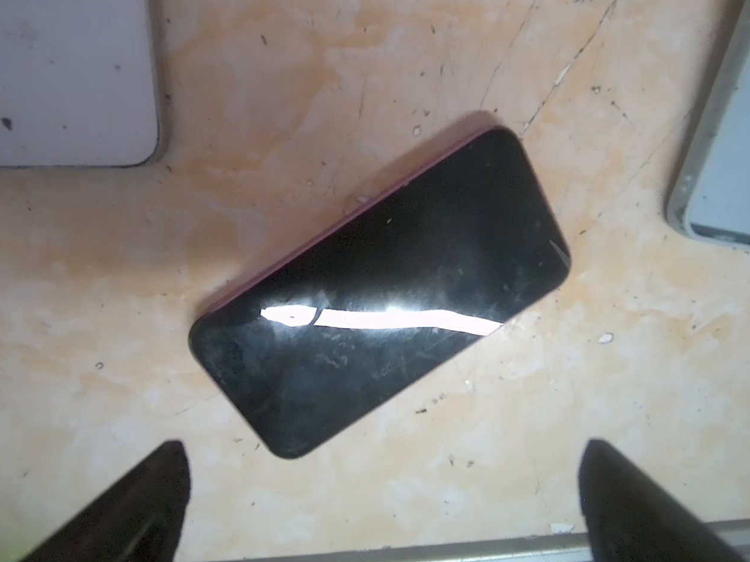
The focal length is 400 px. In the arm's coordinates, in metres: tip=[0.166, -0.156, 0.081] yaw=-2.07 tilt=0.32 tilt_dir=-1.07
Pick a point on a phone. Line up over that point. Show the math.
Phone: pixel (416, 277)
Going straight down, the gripper lands at: (348, 338)
Gap right in the image ~ 0.027 m
Gap up in the image ~ 0.023 m
Image right, in the arm's axes = (cos(yaw), sin(yaw)) = (cos(-2.07), sin(-2.07)) = (-0.479, -0.878)
Image up, in the arm's axes = (-sin(yaw), cos(yaw)) = (0.878, -0.479)
Move = gap right * image right + gap up * image up = 0.027 * (-0.479, -0.878) + 0.023 * (0.878, -0.479) = (0.007, -0.035) m
New position = tip + move = (0.166, -0.156) + (0.007, -0.035) = (0.173, -0.191) m
Distance to move = sqrt(0.007**2 + (-0.035)**2) = 0.036 m
Lined up to begin with (within 0.02 m)? 0.036 >= 0.02, so no
